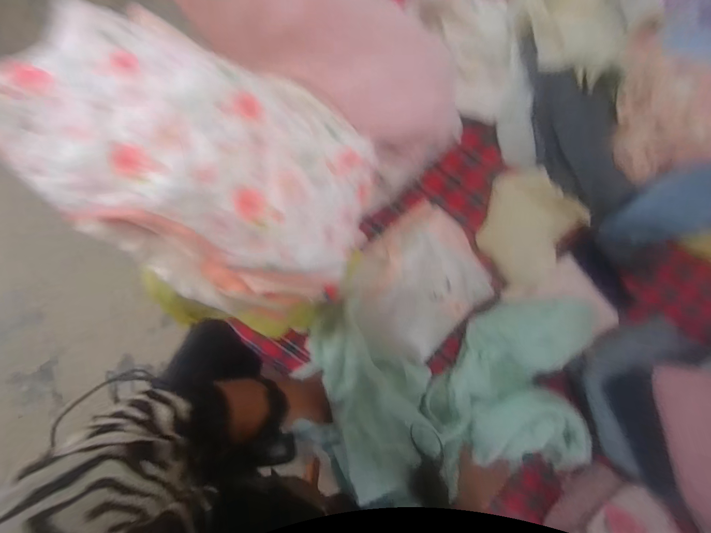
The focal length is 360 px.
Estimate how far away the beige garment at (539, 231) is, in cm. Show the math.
Edges: (584, 206), (506, 295)
Physical size: about 19.5 cm
Size in the image = sqrt((584 - 506)^2 + (295 - 206)^2) = 118 px
Distance = focal length * physical size / size in the image = 360 * 19.5 / 118 = 59.5 cm
